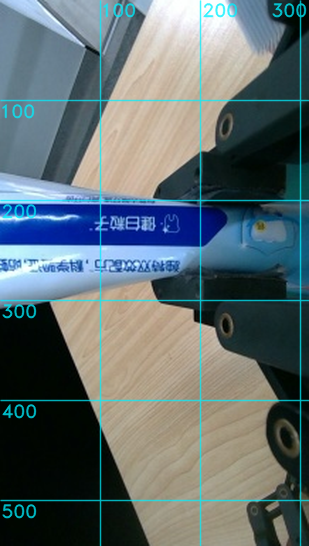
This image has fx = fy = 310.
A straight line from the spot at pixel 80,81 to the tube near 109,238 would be 1.625 m long.
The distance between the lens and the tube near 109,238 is 0.074 m.
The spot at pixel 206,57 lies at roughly 0.278 m from the camera.
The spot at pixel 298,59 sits 0.049 m from the camera.
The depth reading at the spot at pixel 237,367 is 0.266 m.
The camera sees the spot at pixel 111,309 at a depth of 0.393 m.
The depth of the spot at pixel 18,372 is 0.629 m.
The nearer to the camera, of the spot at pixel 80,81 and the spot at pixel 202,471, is the spot at pixel 202,471.
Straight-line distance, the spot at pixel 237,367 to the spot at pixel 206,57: 0.280 m.
